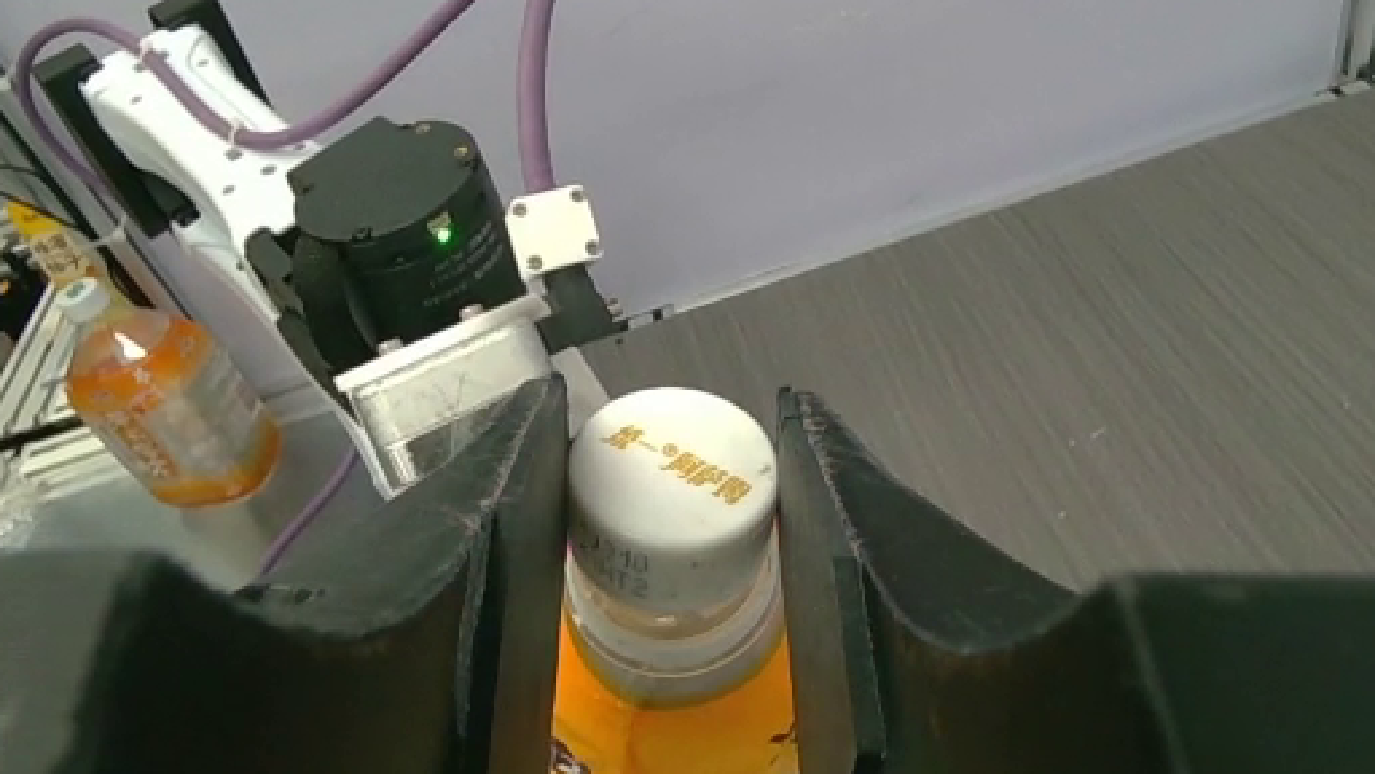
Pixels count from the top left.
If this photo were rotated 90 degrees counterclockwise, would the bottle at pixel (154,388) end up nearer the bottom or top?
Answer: Bottom
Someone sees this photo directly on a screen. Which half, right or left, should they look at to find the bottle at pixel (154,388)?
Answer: Left
